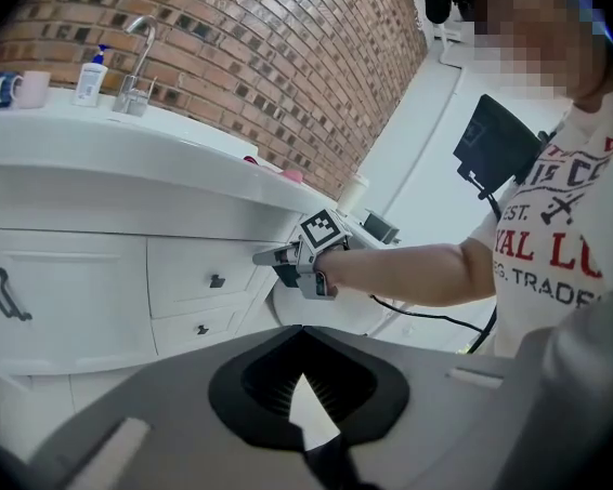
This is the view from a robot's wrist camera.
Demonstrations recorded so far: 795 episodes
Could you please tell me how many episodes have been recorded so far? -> So far, 795 episodes have been recorded.
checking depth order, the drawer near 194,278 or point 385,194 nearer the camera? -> the drawer near 194,278
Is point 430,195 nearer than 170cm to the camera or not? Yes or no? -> yes
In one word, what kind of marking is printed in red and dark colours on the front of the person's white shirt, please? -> Lettering
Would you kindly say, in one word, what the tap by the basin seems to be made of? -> Metal
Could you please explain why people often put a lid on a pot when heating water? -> A lid keeps heat and steam in, so the water boils sooner.
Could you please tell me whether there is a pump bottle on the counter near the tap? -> Yes, there is a pump bottle on the counter near the tap.
